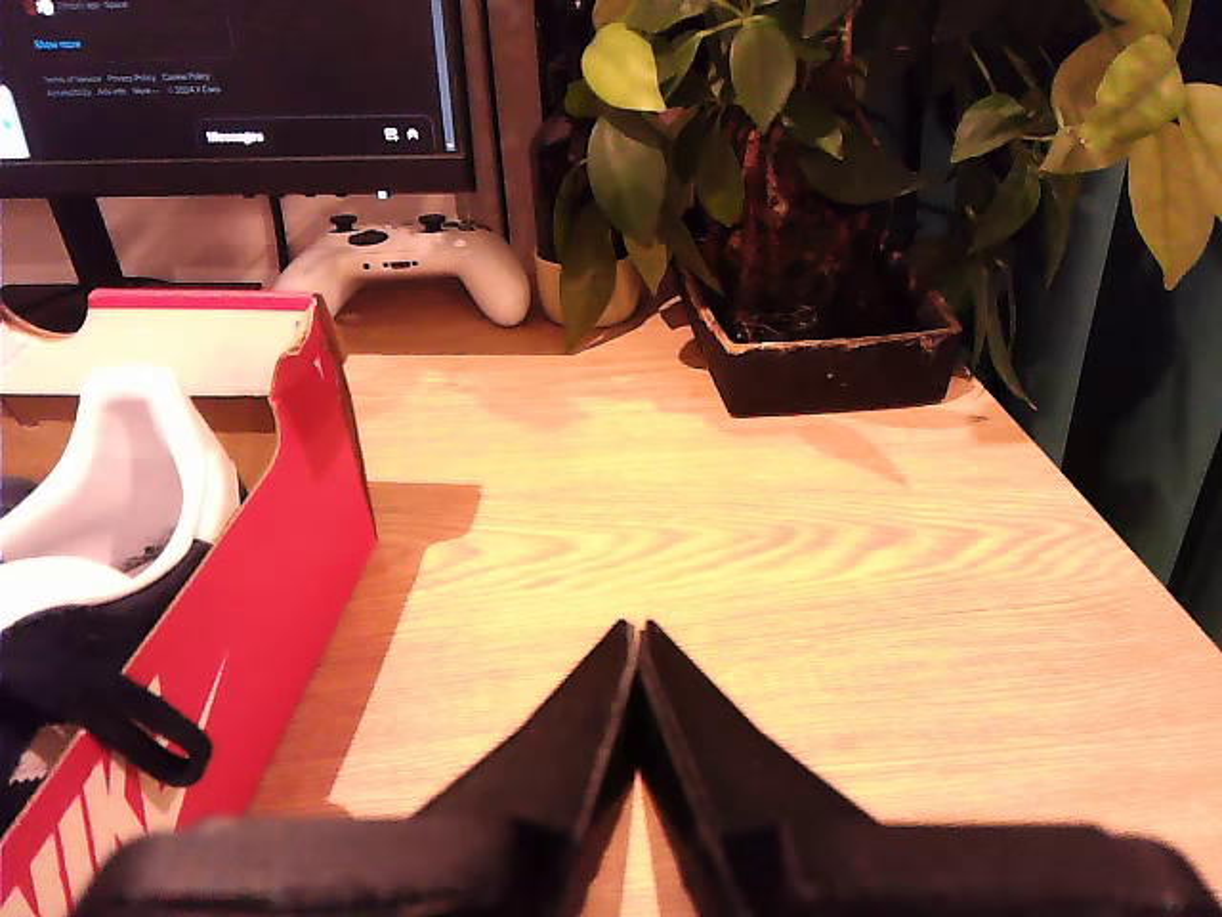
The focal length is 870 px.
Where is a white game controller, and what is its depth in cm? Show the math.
Pixel: (350, 256)
Edges: (294, 258), (525, 273)
Size in the image = √((525 - 294)² + (273 - 258)²) = 231 px
Actual size ≈ 14.5 cm
Depth = focal length × actual size / size in the image = 870 × 14.5 / 231 = 54.6 cm
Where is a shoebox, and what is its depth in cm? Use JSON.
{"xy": [235, 648], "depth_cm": 24.7}
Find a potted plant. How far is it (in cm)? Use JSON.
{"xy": [783, 104], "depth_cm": 36.1}
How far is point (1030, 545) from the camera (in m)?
0.360
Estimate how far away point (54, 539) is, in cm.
24.5
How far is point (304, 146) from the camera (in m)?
0.419
